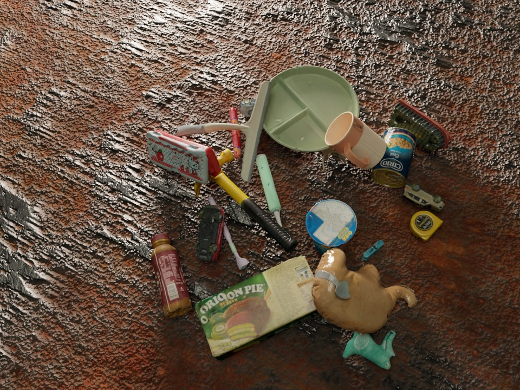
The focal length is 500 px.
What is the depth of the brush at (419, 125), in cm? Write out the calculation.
Opposite edges: (392, 110), (446, 146)
True size across the view ≈ 14.4 cm
Size in the image = √((446 - 392)² + (146 - 110)²) = 65 px
Depth = focal length · true size / size in the image = 500 · 14.4 / 65 = 110.8 cm
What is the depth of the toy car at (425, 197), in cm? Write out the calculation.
Opposite edges: (404, 186), (443, 208)
True size across the view ≈ 9.4 cm
Size in the image = √((443 - 404)² + (208 - 186)²) = 45 px
Depth = focal length · true size / size in the image = 500 · 9.4 / 45 = 104.4 cm
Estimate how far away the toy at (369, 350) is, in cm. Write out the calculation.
Opposite edges: (342, 354), (394, 354)
True size across the view ≈ 9.9 cm
Size in the image = 394 - 342 = 52 px
Depth = focal length · true size / size in the image = 500 · 9.9 / 52 = 95.2 cm
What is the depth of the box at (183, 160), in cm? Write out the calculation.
Opposite edges: (147, 145), (220, 171)
True size across the view ≈ 17.2 cm
Size in the image = √((220 - 147)² + (171 - 145)²) = 77 px
Depth = focal length · true size / size in the image = 500 · 17.2 / 77 = 111.7 cm
